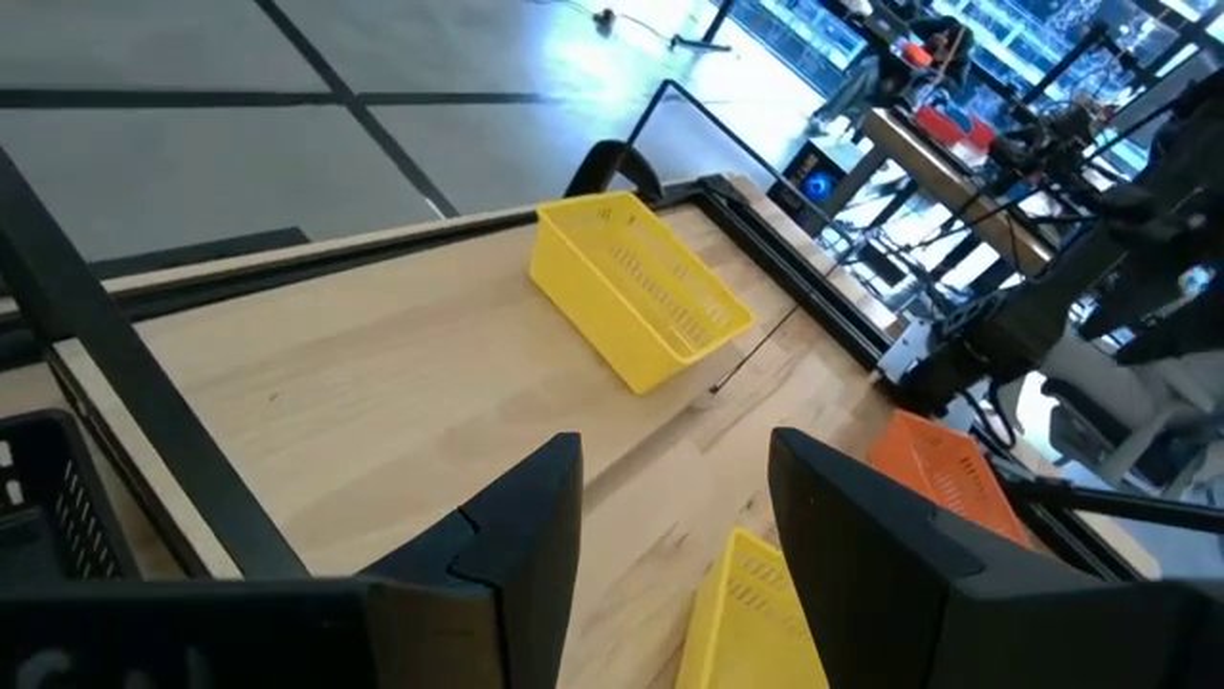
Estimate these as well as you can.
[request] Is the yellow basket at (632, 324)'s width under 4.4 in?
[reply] No.
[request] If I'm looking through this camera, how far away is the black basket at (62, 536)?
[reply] Depth: 0.257 m.
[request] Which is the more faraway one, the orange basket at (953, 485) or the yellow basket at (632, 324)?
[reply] The orange basket is the more distant one.
